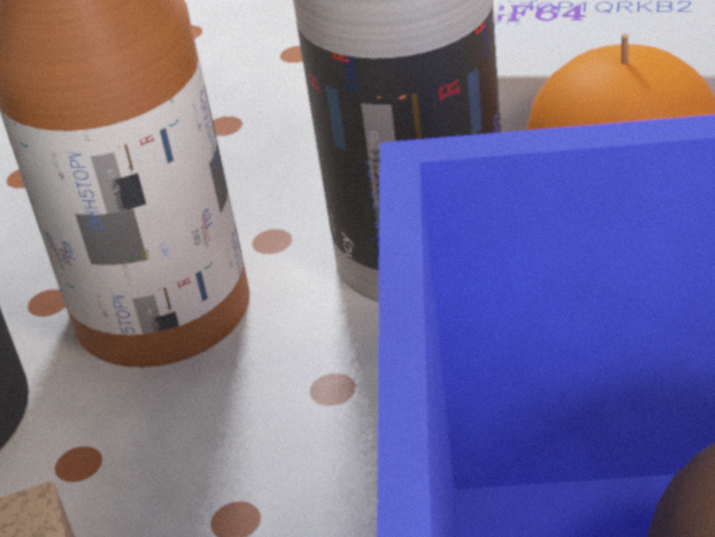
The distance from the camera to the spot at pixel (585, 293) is 352 millimeters.
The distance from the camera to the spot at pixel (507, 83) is 524 millimeters.
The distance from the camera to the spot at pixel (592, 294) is 352 millimeters.
